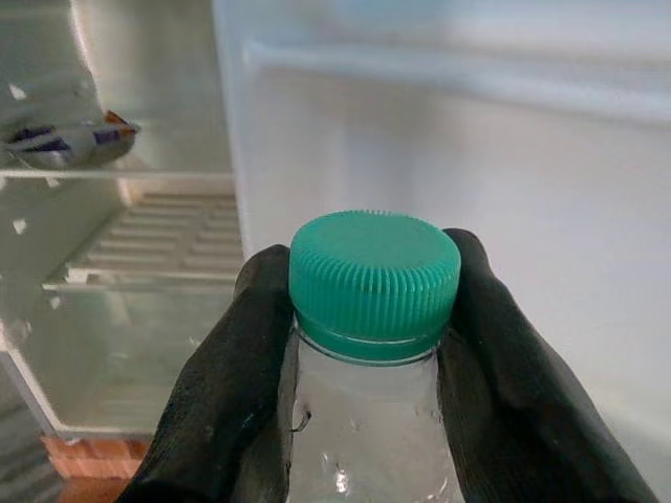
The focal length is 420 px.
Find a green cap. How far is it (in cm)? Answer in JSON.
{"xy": [373, 281], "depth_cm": 6.5}
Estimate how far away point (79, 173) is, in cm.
50.5
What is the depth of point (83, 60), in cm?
66.3
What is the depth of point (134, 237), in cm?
65.5
